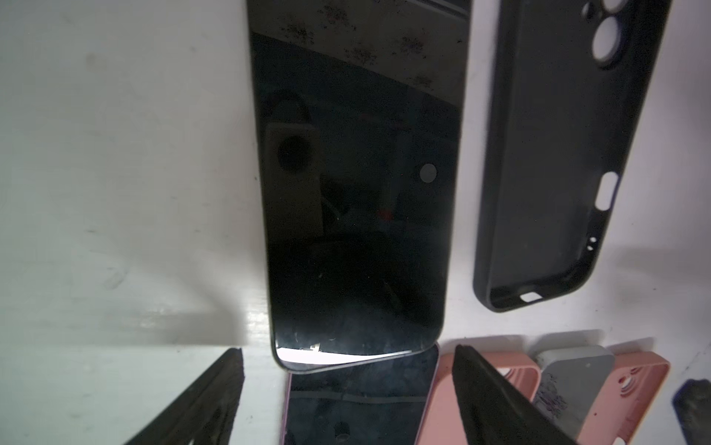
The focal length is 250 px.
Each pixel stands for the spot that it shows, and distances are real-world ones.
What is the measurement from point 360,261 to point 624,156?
0.151m

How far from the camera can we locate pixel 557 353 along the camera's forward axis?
16.7cm

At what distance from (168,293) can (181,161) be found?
0.046 m

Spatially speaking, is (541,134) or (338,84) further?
(541,134)

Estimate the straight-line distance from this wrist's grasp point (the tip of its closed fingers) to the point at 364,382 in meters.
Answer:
0.036

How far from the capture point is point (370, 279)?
109 millimetres

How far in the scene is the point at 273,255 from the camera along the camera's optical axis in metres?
0.094

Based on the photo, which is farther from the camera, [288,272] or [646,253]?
[646,253]

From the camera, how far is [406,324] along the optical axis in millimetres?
120

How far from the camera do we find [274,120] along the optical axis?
0.273 ft

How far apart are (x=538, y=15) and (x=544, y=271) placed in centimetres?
11.4

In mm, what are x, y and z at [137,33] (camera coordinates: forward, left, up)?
(71, 61, 50)

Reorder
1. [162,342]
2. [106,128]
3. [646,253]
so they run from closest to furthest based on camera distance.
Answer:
1. [106,128]
2. [162,342]
3. [646,253]

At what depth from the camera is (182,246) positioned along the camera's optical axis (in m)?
0.089

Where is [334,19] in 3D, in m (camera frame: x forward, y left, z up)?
(0.079, 0.005, 0.059)

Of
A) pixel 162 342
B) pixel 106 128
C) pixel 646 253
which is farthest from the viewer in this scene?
pixel 646 253

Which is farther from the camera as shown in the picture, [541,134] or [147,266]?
[541,134]

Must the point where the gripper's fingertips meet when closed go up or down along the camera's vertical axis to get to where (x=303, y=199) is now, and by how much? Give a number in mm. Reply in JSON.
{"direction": "up", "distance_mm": 57}

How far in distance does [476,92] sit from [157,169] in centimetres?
12.3

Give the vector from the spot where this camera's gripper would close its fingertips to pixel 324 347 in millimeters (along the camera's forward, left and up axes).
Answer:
(14, 12, -2)

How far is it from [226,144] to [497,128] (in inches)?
4.28

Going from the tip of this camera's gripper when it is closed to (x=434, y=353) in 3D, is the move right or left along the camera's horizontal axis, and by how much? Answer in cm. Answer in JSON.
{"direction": "right", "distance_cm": 4.4}

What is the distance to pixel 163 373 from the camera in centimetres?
10.0

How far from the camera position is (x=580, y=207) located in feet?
0.436

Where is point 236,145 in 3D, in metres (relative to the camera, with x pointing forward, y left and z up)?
(0.086, 0.039, 0.024)

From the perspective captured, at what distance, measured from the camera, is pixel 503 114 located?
106 millimetres

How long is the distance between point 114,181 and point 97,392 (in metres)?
0.077
